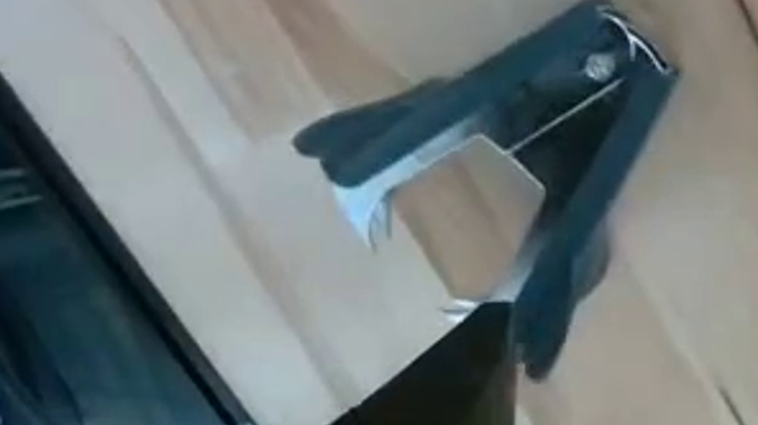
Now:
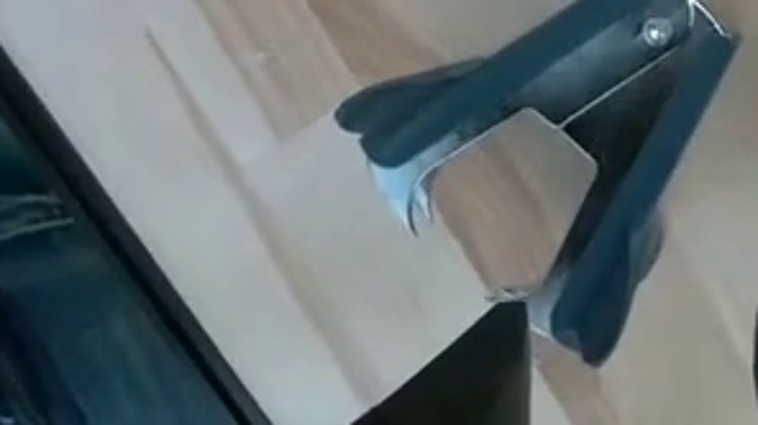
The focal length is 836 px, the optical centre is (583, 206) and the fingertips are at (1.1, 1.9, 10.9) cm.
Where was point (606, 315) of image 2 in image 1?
[553, 327]
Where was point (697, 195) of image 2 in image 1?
[641, 217]
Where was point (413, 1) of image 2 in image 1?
[375, 21]
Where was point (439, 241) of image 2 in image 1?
[400, 251]
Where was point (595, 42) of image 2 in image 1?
[542, 75]
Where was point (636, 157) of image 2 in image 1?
[580, 182]
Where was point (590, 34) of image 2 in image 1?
[538, 68]
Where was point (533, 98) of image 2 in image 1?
[484, 126]
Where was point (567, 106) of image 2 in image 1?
[516, 133]
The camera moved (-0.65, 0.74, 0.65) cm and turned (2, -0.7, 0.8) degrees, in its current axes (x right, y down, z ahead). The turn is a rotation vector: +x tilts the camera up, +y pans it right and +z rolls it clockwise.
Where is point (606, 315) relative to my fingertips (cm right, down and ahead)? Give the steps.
Same point in image 1: (553, 327)
Lens distortion: small
Without the rotation = (553, 327) rotated by (-2, 0.7, -0.8) degrees = (565, 357)
Parallax in y = 357 - 315 = 42 px
Pixels from centre = 357 - 206 = 151 px
Depth = (focal length × move down - pixels from centre × move ahead) / parallax = (836 × 0.74 - 151 × 0.65) / 42 = (618.64 - 98.15) / 42 = 520.49 / 42 = 12.4 cm
Right of the camera = (x - centre x) × depth / focal length = (606 - 583) × 12.4 / 836 = 0.3 cm
Down from the camera = (y - centre y) × depth / focal length = (315 - 206) × 12.4 / 836 = 1.6 cm
From the fingertips = (right, down, depth) - fingertips = (0.3, 1.6, 12.4) - (1.1, 1.9, 10.9) = (-0.8, -0.3, 1.5) cm
Between the fingers? maybe
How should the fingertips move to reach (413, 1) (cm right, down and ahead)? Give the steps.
Same point in image 1: (375, 21)
Lens distortion: small
Without the rotation = (375, 21) rotated by (-2, 0.7, -0.8) degrees = (385, 55)
Parallax in y = 55 - 1 = 54 px
Pixels from centre = 55 - 206 = -151 px
Depth = (focal length × move down - pixels from centre × move ahead) / parallax = (836 × 0.74 - (-151) × 0.65) / 54 = (618.64 - (-98.15)) / 54 = 716.79 / 54 = 13.3 cm
Right of the camera = (x - centre x) × depth / focal length = (413 - 583) × 13.3 / 836 = -2.7 cm
Down from the camera = (y - centre y) × depth / focal length = (1 - 206) × 13.3 / 836 = -3.3 cm
From the fingertips = (right, down, depth) - fingertips = (-2.7, -3.3, 13.3) - (1.1, 1.9, 10.9) = (-3.8, -5.2, 2.4) cm
Between the fingers? no
